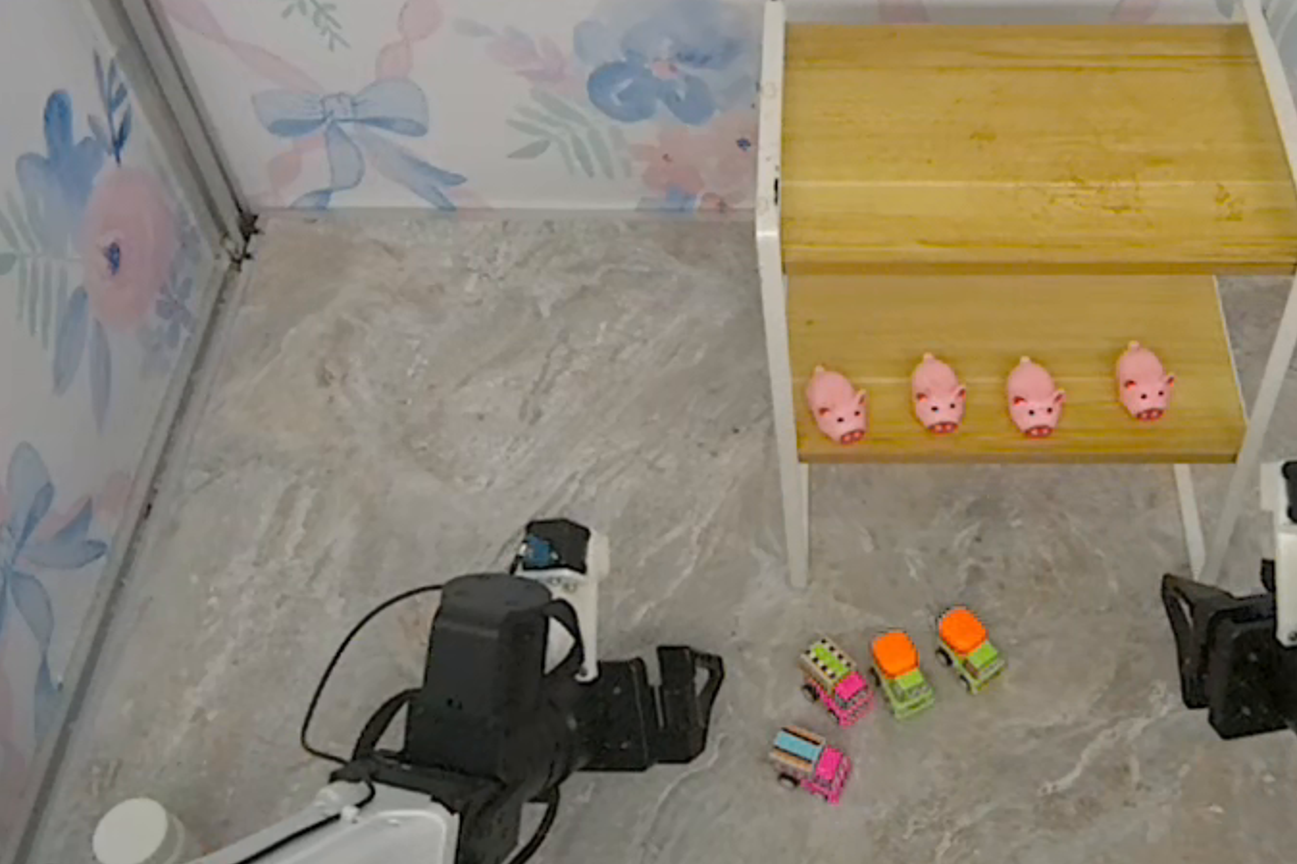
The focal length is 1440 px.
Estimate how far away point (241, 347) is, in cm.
115.5
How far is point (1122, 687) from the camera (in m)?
0.958
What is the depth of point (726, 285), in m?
1.180
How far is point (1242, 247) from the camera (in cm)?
75.5
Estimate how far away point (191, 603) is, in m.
1.001
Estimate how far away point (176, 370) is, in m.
1.190
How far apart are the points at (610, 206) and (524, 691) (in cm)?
59.3
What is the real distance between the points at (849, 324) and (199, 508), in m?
0.504
